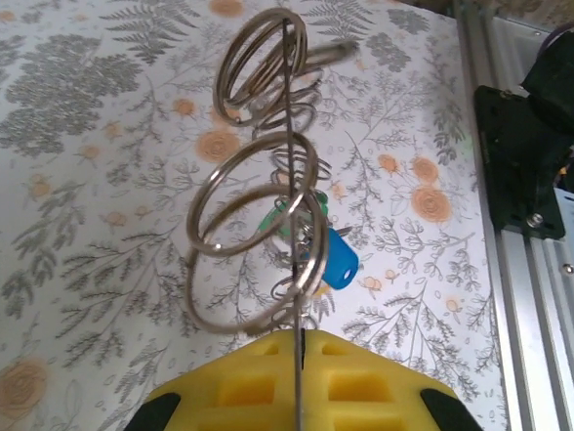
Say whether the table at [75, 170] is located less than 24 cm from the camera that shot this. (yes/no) No.
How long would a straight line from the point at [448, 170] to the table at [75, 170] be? Around 34.0 cm.
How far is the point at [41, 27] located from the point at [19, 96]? Around 9.7 cm.
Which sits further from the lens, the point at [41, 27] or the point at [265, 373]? The point at [41, 27].
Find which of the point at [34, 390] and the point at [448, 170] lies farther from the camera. The point at [448, 170].
